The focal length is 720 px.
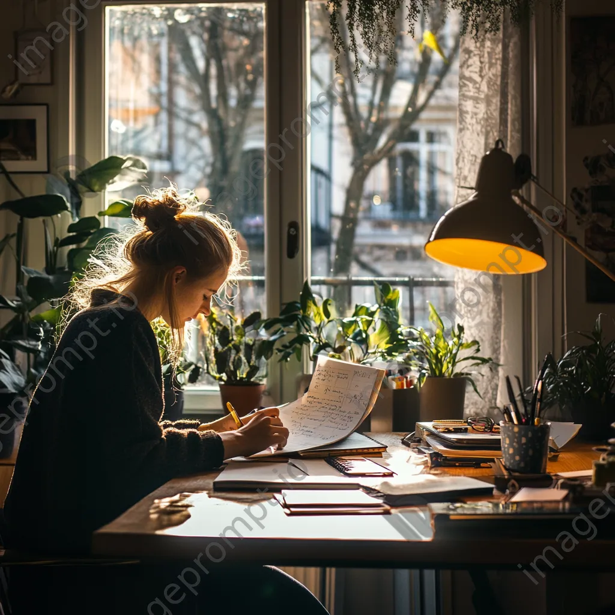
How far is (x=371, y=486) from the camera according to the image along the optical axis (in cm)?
123

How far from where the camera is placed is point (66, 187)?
238cm

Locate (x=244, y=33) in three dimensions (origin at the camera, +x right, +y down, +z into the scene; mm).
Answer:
(-230, -993, 2605)

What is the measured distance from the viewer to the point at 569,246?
7.63ft

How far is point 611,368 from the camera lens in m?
2.04

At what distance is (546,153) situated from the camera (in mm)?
2379

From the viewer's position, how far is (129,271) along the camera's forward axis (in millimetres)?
1576

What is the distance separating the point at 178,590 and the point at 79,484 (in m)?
0.27

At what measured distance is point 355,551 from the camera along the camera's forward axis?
0.94 metres

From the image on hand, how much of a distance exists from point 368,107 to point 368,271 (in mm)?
579

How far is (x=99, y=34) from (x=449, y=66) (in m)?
1.27

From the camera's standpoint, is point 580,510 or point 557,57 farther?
point 557,57

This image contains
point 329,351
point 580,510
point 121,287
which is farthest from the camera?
point 329,351

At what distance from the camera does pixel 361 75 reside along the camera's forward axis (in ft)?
8.32

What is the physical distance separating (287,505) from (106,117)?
197 centimetres

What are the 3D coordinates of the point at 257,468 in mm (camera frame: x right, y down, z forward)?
(-96, 312, 1391)

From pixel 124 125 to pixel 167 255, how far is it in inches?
51.7

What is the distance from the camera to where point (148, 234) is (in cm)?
159

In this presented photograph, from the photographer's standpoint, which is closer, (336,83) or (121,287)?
(121,287)

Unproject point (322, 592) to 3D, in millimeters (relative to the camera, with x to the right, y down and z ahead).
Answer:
(46, 883, 2229)

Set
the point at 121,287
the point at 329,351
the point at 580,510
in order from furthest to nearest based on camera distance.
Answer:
the point at 329,351 > the point at 121,287 > the point at 580,510

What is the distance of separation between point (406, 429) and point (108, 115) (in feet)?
5.21
